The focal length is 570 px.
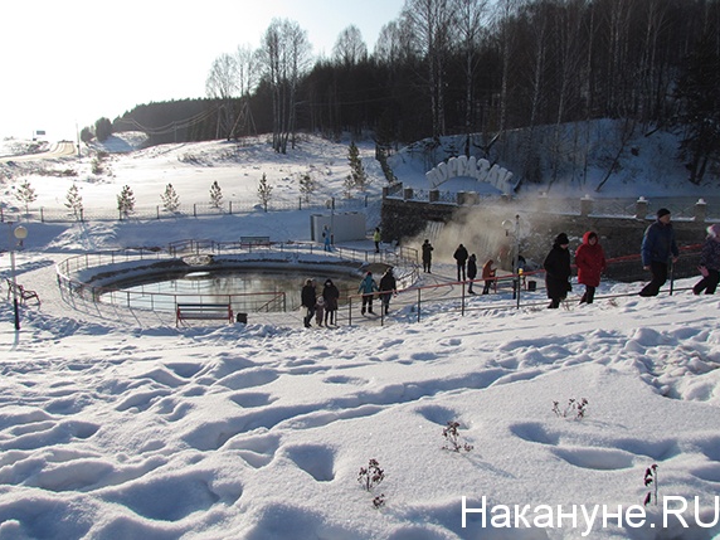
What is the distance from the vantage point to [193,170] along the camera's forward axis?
55.9 m

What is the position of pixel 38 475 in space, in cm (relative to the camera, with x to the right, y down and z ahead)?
(-276, 176, 484)

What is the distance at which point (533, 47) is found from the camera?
38.5 m

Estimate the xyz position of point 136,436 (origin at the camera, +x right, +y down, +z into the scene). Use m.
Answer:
(-2.23, 1.66, 5.66)

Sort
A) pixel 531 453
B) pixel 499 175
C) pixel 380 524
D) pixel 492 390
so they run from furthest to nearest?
pixel 499 175 → pixel 492 390 → pixel 531 453 → pixel 380 524

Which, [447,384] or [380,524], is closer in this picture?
[380,524]

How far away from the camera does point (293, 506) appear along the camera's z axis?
4.11 meters

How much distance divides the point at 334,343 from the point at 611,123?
36.3 metres

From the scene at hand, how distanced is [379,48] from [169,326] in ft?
230

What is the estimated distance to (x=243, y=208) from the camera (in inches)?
1532

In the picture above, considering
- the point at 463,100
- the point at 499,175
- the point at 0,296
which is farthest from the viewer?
the point at 463,100

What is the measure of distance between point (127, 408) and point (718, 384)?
6357 millimetres

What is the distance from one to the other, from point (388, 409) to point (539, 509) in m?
2.10

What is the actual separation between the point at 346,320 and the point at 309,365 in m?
8.46

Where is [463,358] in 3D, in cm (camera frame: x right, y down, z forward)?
(140, 118, 765)

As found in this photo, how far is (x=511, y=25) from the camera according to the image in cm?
3937

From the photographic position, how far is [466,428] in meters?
5.33

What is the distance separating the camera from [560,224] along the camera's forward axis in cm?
2283

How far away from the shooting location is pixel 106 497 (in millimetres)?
4462

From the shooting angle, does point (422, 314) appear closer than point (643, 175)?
Yes

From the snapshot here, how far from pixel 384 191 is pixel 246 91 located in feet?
164

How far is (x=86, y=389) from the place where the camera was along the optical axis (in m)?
7.33

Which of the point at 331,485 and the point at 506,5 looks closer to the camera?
the point at 331,485
